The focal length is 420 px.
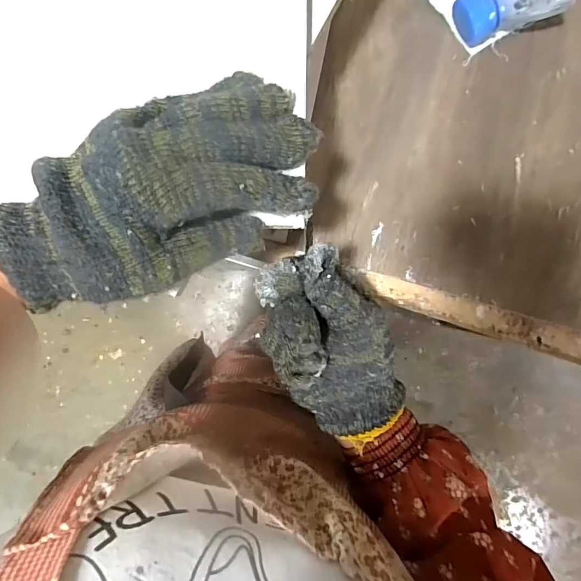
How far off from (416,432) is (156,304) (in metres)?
0.968

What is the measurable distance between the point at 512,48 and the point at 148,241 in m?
0.313

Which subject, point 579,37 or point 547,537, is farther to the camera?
point 547,537

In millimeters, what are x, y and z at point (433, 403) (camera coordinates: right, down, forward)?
(383, 301, 1133)

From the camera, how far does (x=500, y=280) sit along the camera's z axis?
1.038 feet

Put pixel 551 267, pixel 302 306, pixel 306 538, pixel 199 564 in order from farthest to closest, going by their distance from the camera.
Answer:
pixel 551 267 → pixel 302 306 → pixel 306 538 → pixel 199 564

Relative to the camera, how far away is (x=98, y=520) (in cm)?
17.8

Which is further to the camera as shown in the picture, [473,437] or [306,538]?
[473,437]

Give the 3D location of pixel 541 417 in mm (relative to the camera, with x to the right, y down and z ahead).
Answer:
(670, 338, 1134)

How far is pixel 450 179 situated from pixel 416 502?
0.747 ft

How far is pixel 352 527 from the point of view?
20.7 centimetres

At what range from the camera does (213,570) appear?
171 mm

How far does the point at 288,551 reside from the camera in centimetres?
18.9

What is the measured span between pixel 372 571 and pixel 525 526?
1.209 metres

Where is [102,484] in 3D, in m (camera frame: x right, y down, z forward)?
(-0.082, 0.084, 0.182)

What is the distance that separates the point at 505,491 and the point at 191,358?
1014 mm

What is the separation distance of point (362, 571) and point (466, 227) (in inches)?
9.49

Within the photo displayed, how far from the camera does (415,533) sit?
0.841 ft

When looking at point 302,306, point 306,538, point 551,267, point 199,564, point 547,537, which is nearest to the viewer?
point 199,564

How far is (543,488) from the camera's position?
1143 millimetres

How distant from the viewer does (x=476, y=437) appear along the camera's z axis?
3.722ft

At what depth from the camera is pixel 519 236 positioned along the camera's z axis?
0.317 metres

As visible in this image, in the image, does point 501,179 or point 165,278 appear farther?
point 501,179
